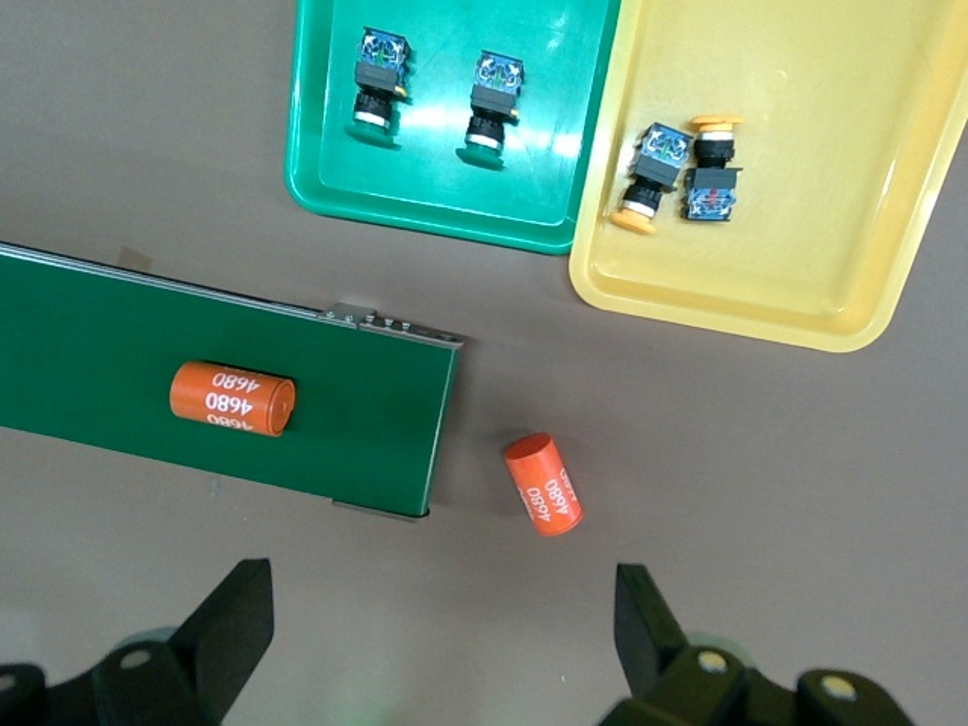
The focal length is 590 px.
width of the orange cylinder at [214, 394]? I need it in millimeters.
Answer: 44 mm
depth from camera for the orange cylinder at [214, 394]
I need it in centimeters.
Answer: 44.4 cm
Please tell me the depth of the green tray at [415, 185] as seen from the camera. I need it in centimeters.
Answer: 49.0 cm
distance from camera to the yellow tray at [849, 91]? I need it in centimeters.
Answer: 45.0 cm
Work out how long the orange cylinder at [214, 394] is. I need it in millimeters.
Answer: 91 mm
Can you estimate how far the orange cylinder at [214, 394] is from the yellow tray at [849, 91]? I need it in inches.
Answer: 21.4 in
